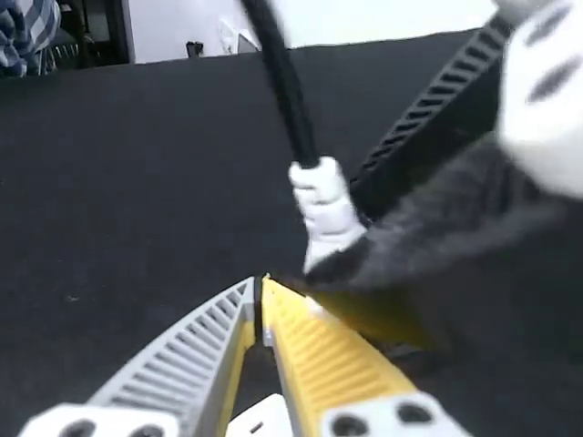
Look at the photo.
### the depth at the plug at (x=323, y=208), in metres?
about 0.087m

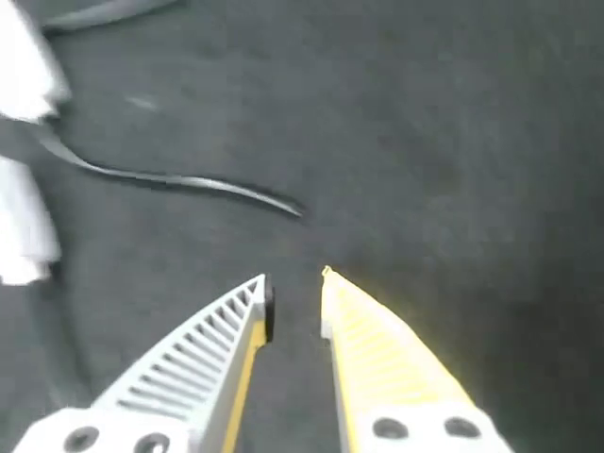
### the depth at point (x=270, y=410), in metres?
about 0.161m

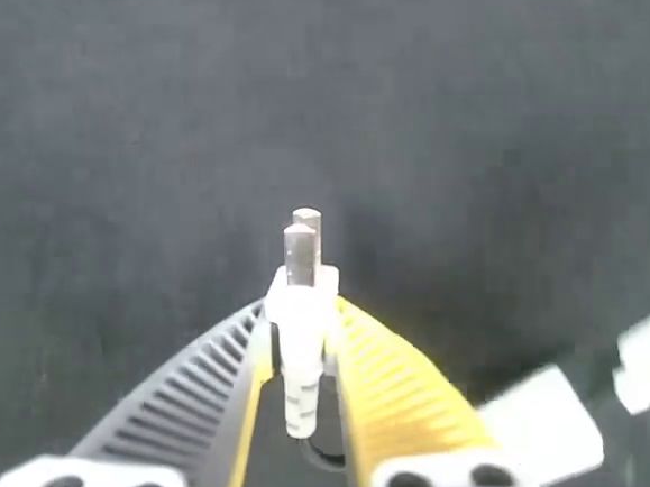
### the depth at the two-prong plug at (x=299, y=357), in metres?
about 0.122m

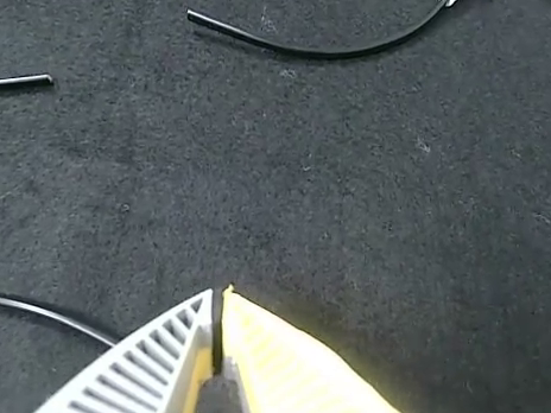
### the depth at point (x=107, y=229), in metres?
about 0.187m

